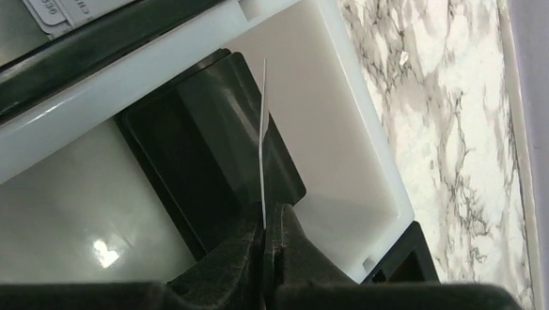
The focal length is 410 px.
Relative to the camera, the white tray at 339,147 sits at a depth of 18.2 centimetres.
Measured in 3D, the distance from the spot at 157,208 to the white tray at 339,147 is 8.9 centimetres.
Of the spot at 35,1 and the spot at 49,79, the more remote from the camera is the spot at 35,1.
